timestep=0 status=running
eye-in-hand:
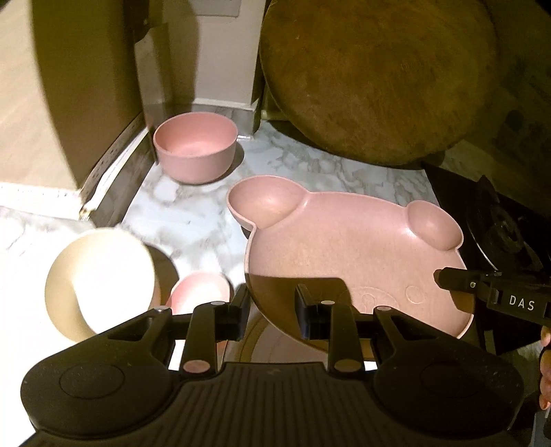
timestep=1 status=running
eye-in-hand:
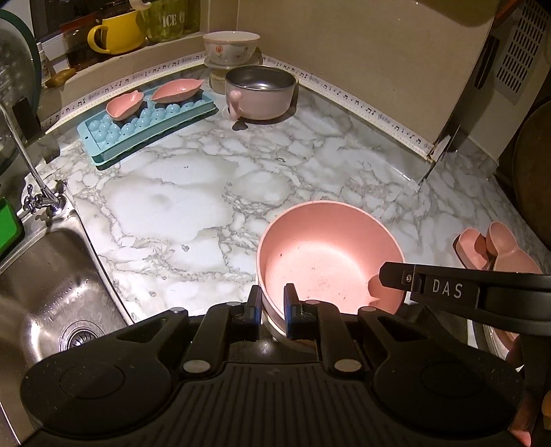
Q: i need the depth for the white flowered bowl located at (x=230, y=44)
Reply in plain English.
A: About 15 in.
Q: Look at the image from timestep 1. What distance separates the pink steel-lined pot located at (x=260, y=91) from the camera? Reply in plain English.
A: It's about 14 in away.
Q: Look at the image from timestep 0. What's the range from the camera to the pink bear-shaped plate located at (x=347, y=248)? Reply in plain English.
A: Close to 9 in.
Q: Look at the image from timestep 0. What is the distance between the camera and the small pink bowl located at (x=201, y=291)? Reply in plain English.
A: I'd say 9 in.
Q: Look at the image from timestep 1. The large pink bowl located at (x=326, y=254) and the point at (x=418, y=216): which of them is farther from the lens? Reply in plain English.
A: The point at (x=418, y=216), I'd say.
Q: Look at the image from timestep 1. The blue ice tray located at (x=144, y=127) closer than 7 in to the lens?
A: No
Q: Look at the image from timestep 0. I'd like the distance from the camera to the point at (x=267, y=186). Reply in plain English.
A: 9 in from the camera.
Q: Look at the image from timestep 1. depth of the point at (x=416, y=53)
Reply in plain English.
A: Somewhere near 10 in.
